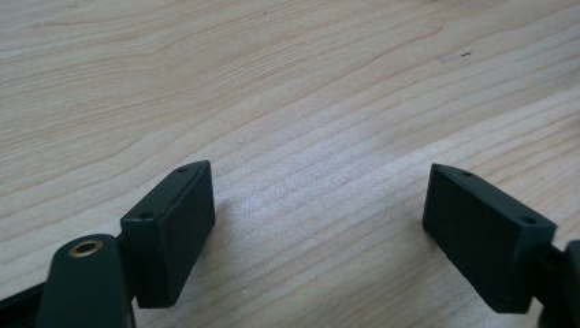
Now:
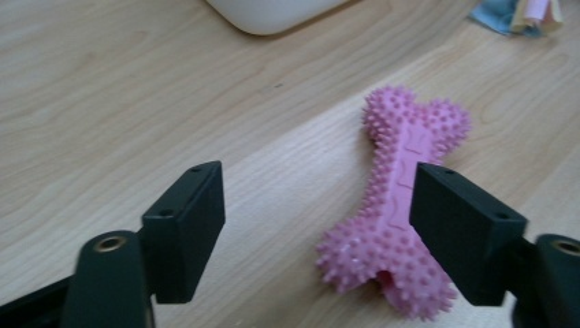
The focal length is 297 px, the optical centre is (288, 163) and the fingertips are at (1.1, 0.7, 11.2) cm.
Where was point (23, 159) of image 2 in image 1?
[123, 93]
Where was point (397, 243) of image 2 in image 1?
out of view
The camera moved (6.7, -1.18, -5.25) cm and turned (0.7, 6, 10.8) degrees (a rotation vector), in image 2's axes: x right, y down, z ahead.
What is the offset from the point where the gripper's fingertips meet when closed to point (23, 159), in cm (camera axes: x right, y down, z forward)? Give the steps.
Same point in image 1: (123, 93)
Lens distortion: small
Without the rotation = (123, 93) rotated by (-0.7, -6, -10.8) degrees = (69, 129)
Disparity in x = 69 - 23 = 46 px
Pixels from centre = 69 - 288 = -219 px
Depth = (focal length × move right - pixels from centre × move ahead) / disparity = (297 × 6.7 - (-219) × (-5.25)) / 46 = (1989.9 - 1149.75) / 46 = 840.15 / 46 = 18.3 cm
Right of the camera ≈ -16.5 cm
Down from the camera ≈ -0.3 cm
From the fingertips = (right, down, depth) - fingertips = (-16.5, -0.3, 18.3) - (1.1, 0.7, 11.2) = (-17.6, -1.0, 7.1) cm
Would the fingertips close on that exact spot? no
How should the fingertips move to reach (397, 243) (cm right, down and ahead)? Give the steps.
Same point in image 1: out of view, so can't triangulate
Depth ≈ 12.3 cm
Right of the camera = (x - centre x) × depth / focal length = (397 - 288) × 12.3 / 297 = 4.5 cm
Down from the camera = (y - centre y) × depth / focal length = (243 - 163) × 12.3 / 297 = 3.3 cm
From the fingertips = (right, down, depth) - fingertips = (4.5, 3.3, 12.3) - (1.1, 0.7, 11.2) = (3.4, 2.6, 1.1) cm
Would the fingertips close on that exact spot? no
